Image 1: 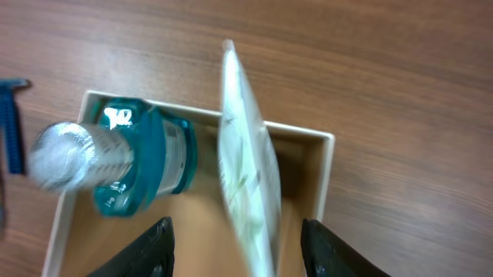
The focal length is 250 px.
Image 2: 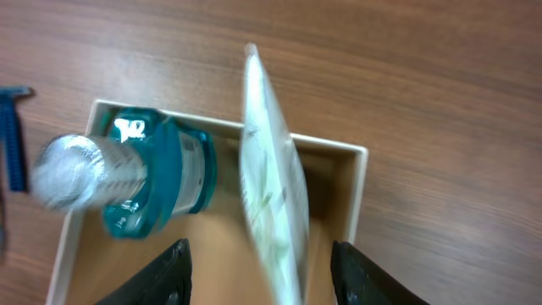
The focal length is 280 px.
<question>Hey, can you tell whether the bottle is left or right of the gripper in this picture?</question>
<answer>left</answer>
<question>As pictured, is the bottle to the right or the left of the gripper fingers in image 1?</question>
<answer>left</answer>
